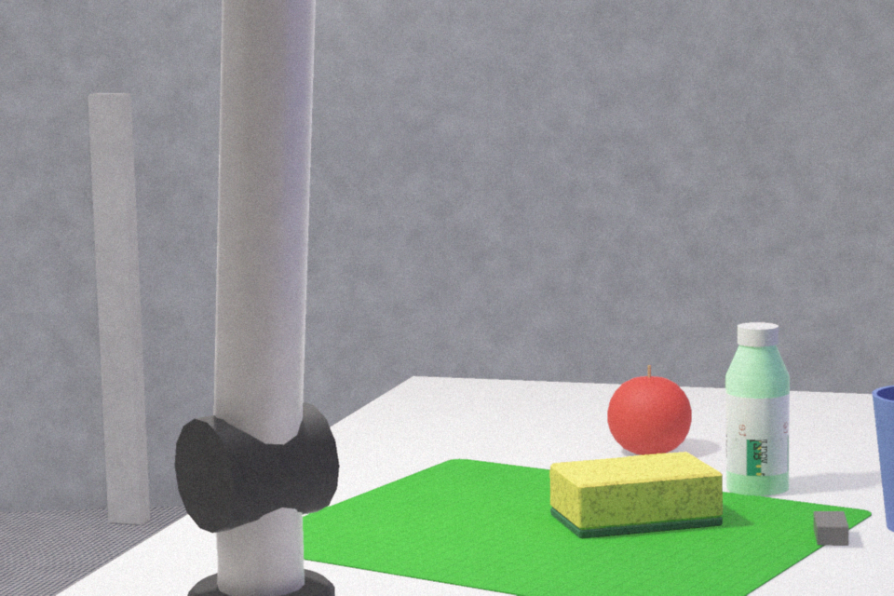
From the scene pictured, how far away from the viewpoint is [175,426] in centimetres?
487.8

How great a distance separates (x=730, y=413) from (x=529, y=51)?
3348 mm

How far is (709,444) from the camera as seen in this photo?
1.676 metres

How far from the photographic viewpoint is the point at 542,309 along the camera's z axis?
4.884 m

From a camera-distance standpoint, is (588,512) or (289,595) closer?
(289,595)

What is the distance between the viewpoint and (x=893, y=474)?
54.65 inches

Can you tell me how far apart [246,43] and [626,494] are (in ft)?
1.545

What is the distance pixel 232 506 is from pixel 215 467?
2.6 cm

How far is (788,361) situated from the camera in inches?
194.44

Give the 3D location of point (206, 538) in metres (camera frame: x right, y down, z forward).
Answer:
(-0.170, 0.170, 1.422)

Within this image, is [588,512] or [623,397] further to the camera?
[623,397]

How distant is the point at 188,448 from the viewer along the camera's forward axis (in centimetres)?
116.8

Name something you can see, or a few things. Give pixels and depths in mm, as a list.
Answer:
- bottle [757, 414]: 1493 mm

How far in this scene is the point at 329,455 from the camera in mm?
1171

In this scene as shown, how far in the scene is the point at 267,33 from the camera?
3.586 ft

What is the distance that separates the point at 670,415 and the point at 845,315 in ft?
11.193

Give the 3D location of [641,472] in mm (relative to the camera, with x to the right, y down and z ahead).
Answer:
(137, 123, 1420)

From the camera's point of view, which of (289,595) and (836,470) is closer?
(289,595)
